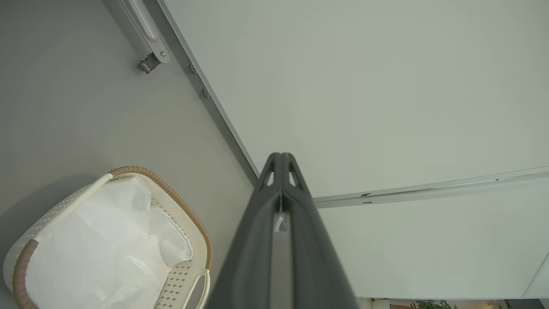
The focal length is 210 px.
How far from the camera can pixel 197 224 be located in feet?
1.467

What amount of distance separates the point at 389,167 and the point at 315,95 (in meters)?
0.385

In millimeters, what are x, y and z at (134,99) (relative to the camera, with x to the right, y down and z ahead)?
(-361, -121, 524)

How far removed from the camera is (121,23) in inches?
20.58

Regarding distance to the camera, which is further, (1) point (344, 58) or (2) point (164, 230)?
(1) point (344, 58)

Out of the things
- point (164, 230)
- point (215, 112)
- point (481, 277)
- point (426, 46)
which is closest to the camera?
point (164, 230)

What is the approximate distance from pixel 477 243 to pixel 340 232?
602 millimetres

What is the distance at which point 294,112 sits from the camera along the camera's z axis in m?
0.694

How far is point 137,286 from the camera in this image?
1.276ft

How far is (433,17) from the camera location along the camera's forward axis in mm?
468

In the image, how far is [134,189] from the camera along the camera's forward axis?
14.66 inches

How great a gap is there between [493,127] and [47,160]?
107.8 cm

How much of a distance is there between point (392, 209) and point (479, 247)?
1.594ft

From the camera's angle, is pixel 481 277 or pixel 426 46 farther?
pixel 481 277

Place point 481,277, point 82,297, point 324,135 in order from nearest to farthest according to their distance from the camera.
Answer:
point 82,297 → point 324,135 → point 481,277

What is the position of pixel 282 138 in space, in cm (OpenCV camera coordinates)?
(2.8, -3.2, 76.6)

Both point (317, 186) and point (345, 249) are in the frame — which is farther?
point (345, 249)

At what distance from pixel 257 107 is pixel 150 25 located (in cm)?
36.3

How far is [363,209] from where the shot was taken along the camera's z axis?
2.977 ft

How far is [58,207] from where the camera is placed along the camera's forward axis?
28.4 centimetres

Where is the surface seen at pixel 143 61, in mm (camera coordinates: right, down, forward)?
(-333, -216, 517)

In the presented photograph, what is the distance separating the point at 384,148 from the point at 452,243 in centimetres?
66.0

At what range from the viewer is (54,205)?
0.346m
